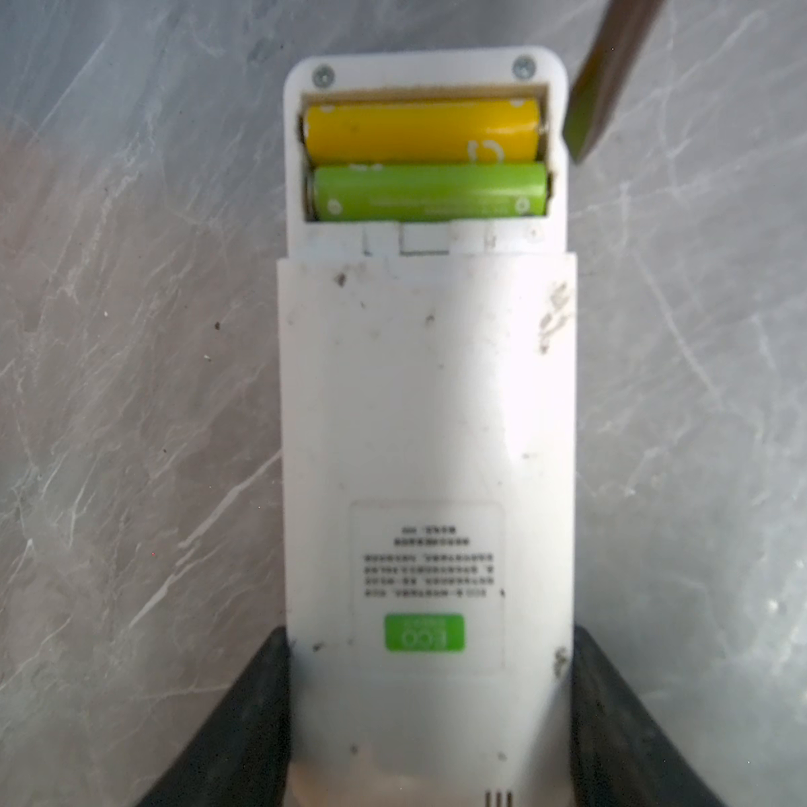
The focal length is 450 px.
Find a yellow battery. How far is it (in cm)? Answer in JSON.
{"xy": [489, 130], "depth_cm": 8.1}
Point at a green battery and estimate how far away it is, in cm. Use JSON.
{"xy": [354, 191], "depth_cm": 8.3}
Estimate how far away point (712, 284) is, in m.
0.085
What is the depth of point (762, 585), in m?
0.083
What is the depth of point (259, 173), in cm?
12.9
